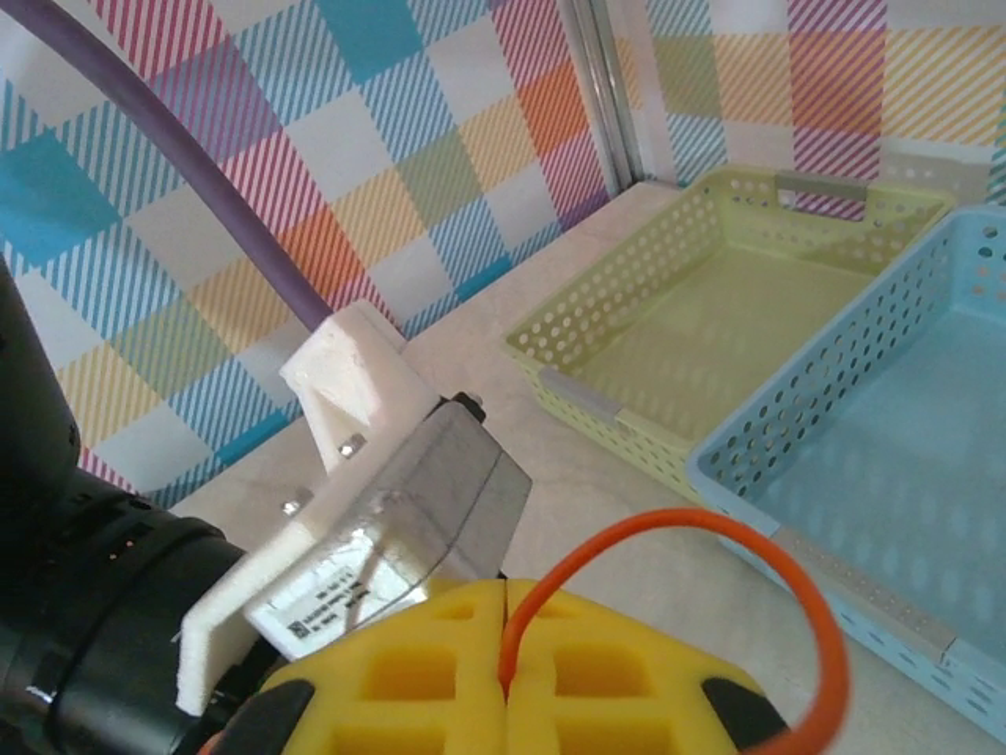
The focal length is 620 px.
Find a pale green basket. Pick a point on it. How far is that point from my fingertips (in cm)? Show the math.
Where the fingertips would meet: at (505, 612), depth ≈ 9.3 cm
Pale green basket: at (657, 342), depth ≈ 55.3 cm
Ahead = object depth - fingertip depth = 55.3 - 9.3 = 46.0 cm
Right of the fingertips ≈ 14.4 cm
Down from the fingertips ≈ -6.9 cm
Distance = √(ahead² + right² + down²) = √(46.0² + 14.4² + (-6.9)²) = 48.7 cm
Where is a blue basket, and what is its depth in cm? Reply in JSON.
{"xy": [865, 456], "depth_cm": 39.9}
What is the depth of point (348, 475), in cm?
10.0
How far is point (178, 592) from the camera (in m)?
0.146
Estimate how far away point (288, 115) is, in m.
0.609
